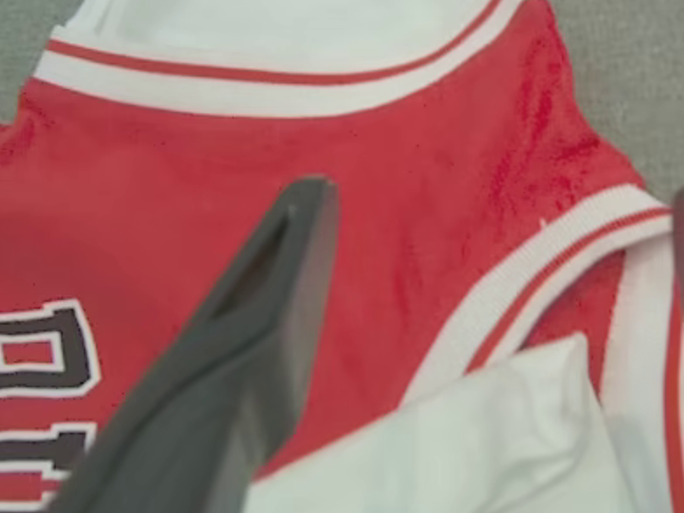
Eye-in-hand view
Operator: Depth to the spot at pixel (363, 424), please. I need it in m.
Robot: Approximately 0.198 m.
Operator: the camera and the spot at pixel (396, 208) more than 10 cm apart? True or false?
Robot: True.
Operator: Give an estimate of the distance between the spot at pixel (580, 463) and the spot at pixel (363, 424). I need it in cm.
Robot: Approximately 4.8 cm.
